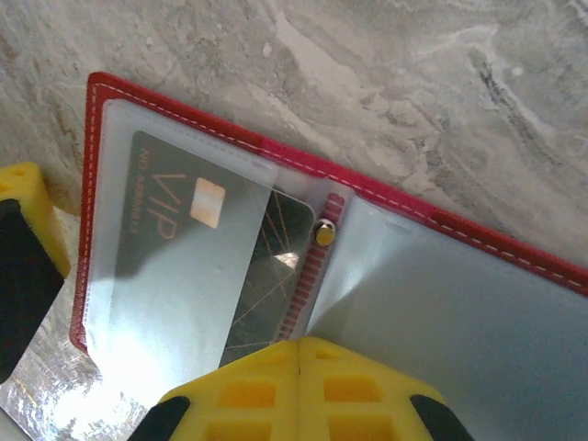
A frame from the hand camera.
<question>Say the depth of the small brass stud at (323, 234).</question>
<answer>8.7 cm</answer>
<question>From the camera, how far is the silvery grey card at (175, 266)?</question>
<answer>10.8 cm</answer>
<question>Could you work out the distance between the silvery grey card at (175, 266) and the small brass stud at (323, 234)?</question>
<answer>4.9 cm</answer>
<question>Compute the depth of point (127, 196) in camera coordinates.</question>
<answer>10.9 cm</answer>
